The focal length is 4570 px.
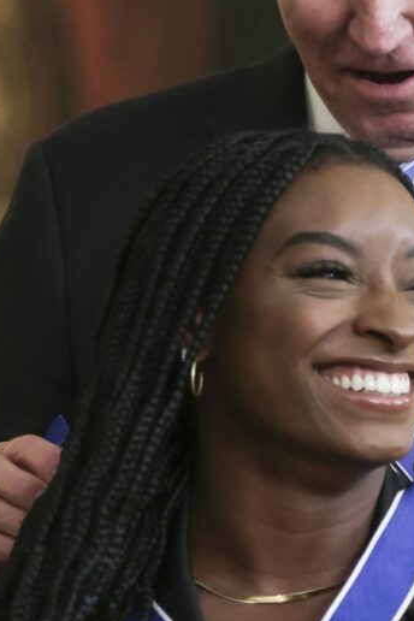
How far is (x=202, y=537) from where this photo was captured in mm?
4627

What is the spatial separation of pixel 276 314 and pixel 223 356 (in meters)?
0.13

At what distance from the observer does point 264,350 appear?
14.5ft

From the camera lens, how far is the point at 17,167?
1308cm

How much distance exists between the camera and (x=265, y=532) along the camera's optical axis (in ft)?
14.8

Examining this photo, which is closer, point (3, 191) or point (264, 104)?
point (264, 104)

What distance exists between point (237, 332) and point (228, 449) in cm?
14

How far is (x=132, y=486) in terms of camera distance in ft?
14.9

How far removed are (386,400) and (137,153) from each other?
5.59ft

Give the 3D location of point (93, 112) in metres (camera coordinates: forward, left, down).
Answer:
(6.20, 0.15, -0.27)

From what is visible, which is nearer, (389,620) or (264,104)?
(389,620)

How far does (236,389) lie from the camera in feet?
14.7

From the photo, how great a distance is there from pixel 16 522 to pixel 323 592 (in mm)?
389

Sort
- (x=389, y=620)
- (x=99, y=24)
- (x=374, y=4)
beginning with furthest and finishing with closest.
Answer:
(x=99, y=24), (x=374, y=4), (x=389, y=620)

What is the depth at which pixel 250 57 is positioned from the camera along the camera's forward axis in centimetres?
1290

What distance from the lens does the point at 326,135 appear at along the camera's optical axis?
472 cm

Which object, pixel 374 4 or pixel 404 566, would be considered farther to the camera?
pixel 374 4

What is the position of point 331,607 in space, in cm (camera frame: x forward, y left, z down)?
(440, -12, 29)

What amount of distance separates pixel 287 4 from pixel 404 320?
1233 mm

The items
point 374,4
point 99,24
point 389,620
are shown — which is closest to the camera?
point 389,620

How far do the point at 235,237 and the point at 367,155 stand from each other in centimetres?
22

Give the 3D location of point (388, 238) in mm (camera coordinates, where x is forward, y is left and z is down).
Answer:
(4466, -177, -70)

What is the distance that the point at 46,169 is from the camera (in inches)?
238
